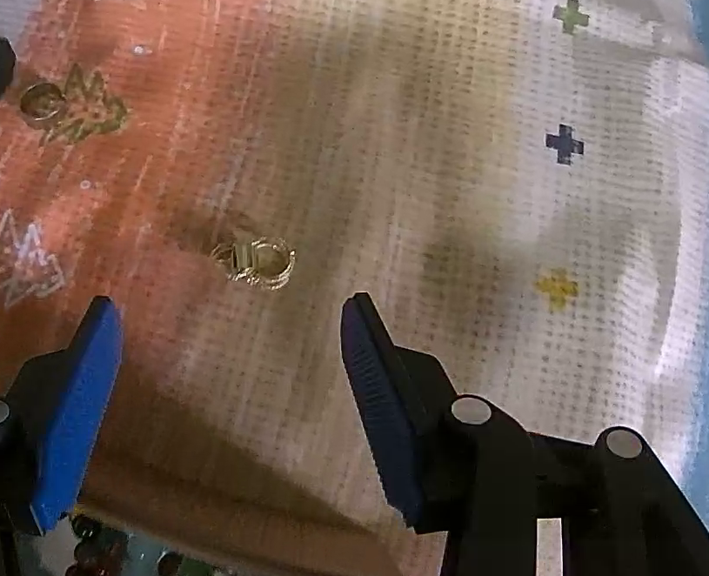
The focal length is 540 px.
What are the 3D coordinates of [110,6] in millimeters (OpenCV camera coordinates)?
(-99, -116, 183)

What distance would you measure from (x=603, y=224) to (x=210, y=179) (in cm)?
14.6

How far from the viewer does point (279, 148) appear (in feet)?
0.606

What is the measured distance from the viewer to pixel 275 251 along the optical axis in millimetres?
178

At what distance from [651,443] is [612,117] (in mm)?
124

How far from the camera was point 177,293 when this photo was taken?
173 mm

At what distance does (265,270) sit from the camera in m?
0.177

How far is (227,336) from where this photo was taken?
0.172m

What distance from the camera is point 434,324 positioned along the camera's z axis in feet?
0.582

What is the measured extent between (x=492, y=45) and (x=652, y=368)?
0.139m

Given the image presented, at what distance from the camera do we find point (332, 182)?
0.602 feet

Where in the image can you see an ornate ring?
[259, 262]

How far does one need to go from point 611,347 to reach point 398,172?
10.0cm

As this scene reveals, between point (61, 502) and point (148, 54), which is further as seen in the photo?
point (148, 54)

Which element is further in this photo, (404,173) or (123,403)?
(404,173)

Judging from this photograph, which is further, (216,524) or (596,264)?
(596,264)

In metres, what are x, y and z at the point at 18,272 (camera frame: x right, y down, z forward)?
(-0.118, -0.001, 0.165)

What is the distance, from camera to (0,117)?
0.172m
